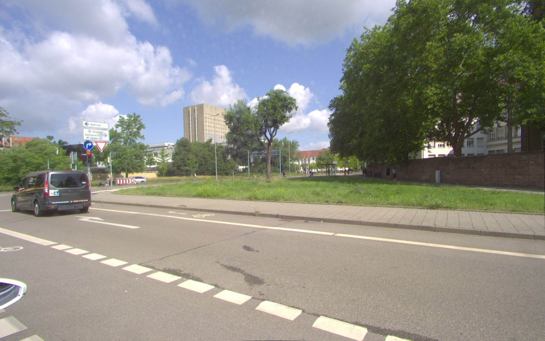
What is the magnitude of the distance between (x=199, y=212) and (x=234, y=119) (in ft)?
72.9

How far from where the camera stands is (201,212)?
11934 millimetres

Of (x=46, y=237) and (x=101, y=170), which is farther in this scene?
(x=101, y=170)

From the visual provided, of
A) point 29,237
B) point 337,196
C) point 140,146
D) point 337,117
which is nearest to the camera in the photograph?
point 29,237

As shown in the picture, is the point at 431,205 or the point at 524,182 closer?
the point at 431,205

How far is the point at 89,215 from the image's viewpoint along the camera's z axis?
11193 mm

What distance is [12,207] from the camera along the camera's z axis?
561 inches

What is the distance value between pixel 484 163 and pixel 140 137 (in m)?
62.6

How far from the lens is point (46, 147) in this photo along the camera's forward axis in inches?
1868

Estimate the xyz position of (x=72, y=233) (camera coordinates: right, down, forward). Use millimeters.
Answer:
(-5426, 1499, 7556)

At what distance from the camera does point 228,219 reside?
9.99 meters

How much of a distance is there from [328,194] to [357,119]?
24449mm

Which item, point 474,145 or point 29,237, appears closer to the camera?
point 29,237

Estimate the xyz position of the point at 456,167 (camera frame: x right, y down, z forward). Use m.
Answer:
(15.79, -0.66, 23.98)

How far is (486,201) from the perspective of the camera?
1126 centimetres

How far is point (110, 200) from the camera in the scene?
54.2 ft

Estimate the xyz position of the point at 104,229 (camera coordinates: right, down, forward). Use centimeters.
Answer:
(-488, 149, 806)

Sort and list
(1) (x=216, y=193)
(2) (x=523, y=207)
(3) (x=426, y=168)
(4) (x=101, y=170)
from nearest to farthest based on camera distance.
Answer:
(2) (x=523, y=207)
(1) (x=216, y=193)
(3) (x=426, y=168)
(4) (x=101, y=170)

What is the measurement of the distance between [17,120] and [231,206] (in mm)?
77293

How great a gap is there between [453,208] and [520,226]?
2.50m

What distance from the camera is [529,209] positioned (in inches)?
358

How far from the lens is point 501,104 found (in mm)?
21750

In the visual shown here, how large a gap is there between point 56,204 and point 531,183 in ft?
83.7
